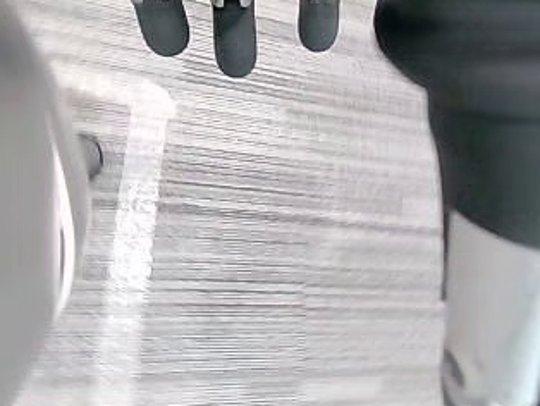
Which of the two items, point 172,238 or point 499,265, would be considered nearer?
point 499,265

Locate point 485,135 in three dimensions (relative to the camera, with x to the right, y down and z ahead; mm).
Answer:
(25, -8, 60)

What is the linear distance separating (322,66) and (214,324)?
1.107 feet

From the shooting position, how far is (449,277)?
7.8 centimetres

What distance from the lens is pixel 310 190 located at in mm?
638

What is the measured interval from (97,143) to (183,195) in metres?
0.109

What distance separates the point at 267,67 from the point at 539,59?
0.580 metres

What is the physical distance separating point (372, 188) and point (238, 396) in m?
0.299

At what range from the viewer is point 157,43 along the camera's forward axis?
167 mm

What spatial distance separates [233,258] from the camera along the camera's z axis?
0.615m

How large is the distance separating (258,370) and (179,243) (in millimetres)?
183

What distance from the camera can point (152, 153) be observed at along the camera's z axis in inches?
22.41

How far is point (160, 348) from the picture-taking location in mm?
598

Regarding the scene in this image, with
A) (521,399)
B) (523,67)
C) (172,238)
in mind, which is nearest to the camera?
(523,67)

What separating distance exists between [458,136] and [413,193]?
0.646 metres

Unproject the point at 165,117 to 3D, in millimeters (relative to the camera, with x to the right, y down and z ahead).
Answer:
(-116, -96, 572)

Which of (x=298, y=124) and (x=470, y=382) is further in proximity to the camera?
(x=298, y=124)

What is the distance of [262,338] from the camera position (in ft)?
2.089

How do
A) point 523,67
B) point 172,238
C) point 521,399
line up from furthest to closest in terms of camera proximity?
point 172,238 > point 521,399 > point 523,67

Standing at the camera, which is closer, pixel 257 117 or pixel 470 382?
pixel 470 382

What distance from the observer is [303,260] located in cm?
64.3

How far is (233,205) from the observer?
0.609m

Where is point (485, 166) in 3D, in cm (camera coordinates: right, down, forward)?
(2.6, -0.5, 6.2)
